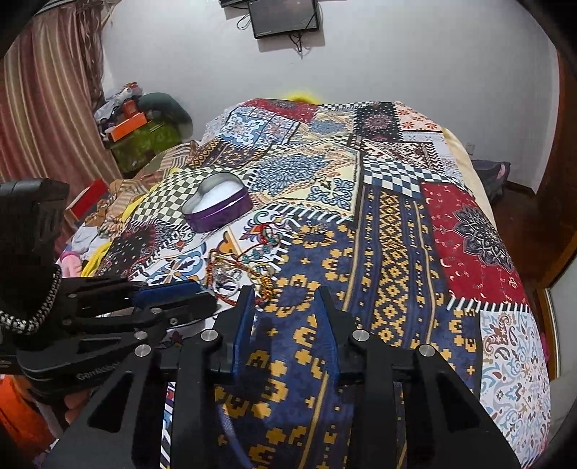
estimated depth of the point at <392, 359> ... 6 cm
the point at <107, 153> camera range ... 132 cm
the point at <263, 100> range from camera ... 70 cm
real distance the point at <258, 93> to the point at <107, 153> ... 131 cm
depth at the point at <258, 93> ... 128 cm
